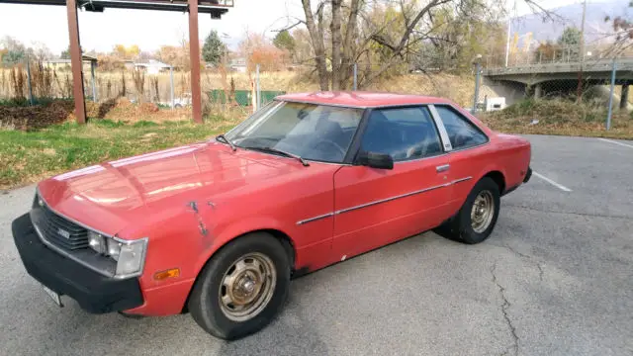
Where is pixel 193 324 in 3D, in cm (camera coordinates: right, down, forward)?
(-83, 99, 319)

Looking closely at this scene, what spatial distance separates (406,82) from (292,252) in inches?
915

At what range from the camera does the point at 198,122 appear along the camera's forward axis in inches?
567

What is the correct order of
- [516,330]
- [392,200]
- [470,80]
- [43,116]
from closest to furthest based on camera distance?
[516,330] < [392,200] < [43,116] < [470,80]

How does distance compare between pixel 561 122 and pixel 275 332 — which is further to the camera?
pixel 561 122

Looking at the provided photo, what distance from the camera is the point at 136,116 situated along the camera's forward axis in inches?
604

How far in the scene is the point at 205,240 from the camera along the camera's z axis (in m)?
2.68

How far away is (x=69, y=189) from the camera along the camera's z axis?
10.3 ft

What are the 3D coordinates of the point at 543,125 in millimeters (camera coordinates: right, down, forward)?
(7914, -1845, 16406)

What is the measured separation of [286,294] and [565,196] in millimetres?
5307

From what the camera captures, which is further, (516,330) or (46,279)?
(516,330)

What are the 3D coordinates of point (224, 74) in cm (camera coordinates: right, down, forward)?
(-326, -364, 1658)

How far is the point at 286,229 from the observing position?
3.10 meters

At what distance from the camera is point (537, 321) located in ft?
11.0

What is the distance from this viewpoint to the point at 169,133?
11.9 metres

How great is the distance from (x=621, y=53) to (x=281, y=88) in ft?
93.7

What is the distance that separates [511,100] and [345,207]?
45954 millimetres

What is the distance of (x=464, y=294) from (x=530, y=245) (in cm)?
157

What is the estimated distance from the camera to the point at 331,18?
1488 centimetres

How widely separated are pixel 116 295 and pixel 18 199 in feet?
15.8

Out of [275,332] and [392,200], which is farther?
[392,200]

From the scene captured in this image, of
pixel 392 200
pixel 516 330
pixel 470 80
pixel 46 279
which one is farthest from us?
pixel 470 80

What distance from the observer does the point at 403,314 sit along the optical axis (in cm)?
339
